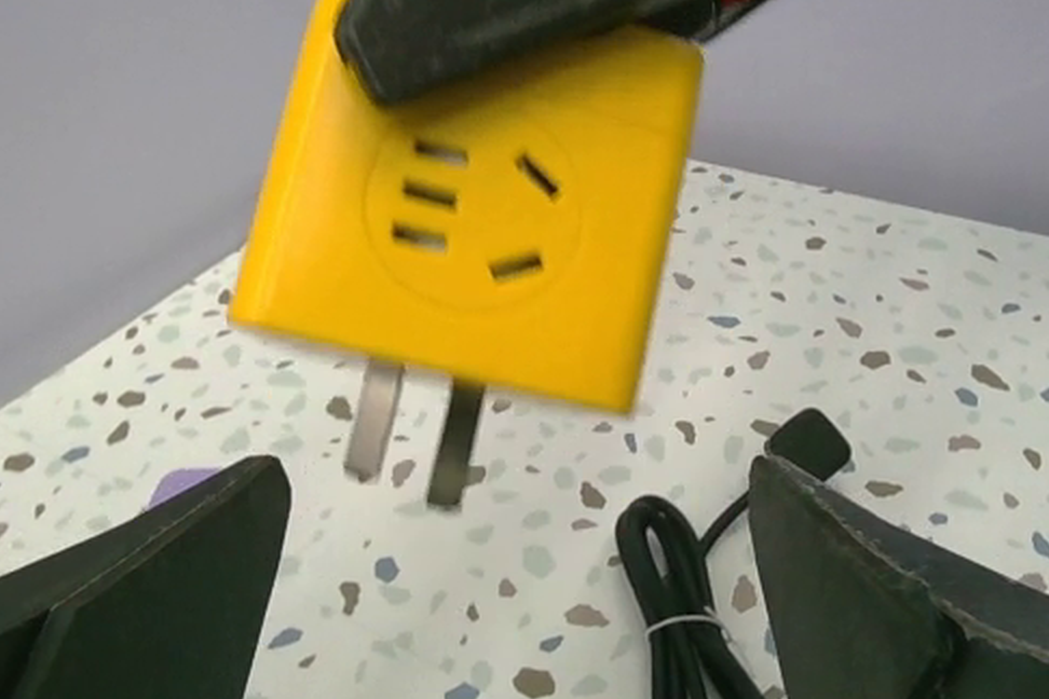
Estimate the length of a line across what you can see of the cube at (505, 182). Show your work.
Physical size: about 5.7 cm
Opposite edges: (282, 126), (671, 224)
Size in the image = sqrt((671 - 282)^2 + (224 - 126)^2) = 401 px
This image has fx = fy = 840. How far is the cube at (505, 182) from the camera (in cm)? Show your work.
Distance from the camera = focal length * physical size / size in the image = 840 * 5.7 / 401 = 11.9 cm
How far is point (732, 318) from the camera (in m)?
0.574
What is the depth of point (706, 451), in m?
0.478
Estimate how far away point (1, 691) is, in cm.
7.1
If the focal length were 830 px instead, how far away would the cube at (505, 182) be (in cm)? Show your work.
Distance from the camera = focal length * physical size / size in the image = 830 * 5.7 / 401 = 11.8 cm
